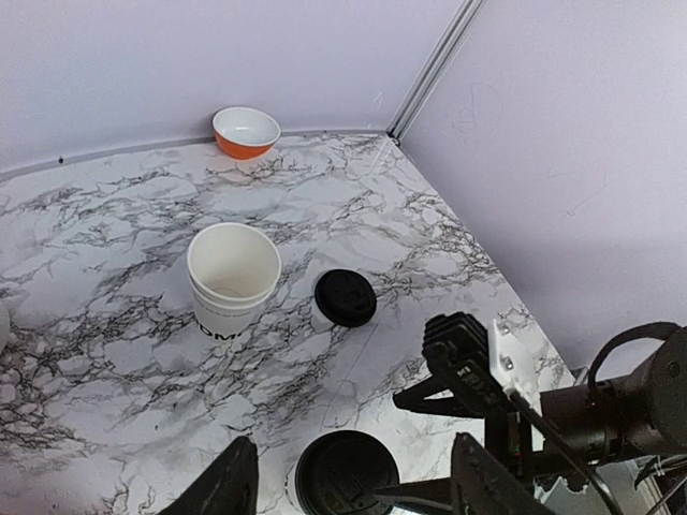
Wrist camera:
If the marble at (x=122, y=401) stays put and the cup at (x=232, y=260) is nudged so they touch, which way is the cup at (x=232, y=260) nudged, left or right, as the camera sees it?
Left.
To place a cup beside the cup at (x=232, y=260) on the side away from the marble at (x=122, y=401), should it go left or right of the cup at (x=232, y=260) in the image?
Right.
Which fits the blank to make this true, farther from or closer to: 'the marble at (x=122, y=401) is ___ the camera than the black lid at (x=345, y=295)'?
Closer to.
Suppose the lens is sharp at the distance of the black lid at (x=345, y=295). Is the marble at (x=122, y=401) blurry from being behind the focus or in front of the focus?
In front of the focus.
